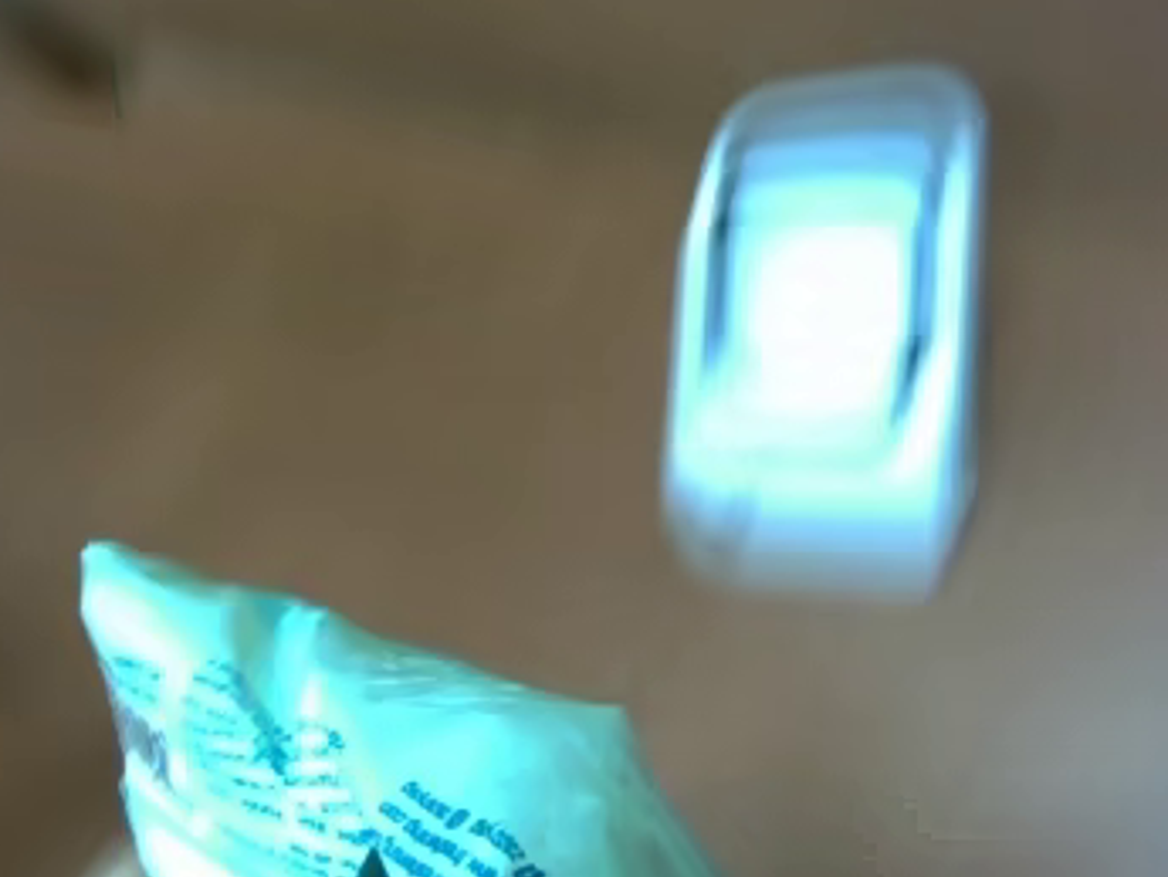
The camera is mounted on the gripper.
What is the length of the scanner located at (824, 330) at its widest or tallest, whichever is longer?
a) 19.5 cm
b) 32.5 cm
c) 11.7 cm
a) 19.5 cm
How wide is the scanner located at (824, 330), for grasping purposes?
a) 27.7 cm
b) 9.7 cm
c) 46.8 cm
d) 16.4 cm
b) 9.7 cm
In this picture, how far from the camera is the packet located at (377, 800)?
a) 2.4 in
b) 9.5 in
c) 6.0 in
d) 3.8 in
d) 3.8 in
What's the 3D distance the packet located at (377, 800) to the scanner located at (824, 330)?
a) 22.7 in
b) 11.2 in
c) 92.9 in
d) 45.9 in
b) 11.2 in
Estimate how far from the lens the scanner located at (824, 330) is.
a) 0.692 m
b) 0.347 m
b) 0.347 m
